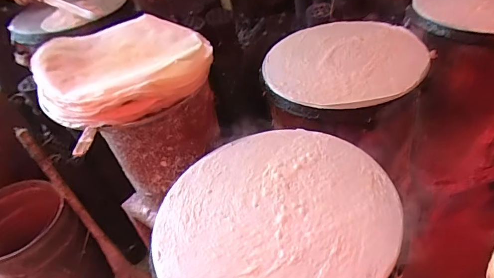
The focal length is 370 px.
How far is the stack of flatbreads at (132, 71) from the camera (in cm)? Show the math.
Endpoints: (37, 94), (212, 47)
True span ≈ 42.9 cm
Apparent span = √((212 - 37)² + (94 - 47)²) = 181 px
Distance from the camera = focal length × true span / apparent span = 370 × 42.9 / 181 = 87.7 cm
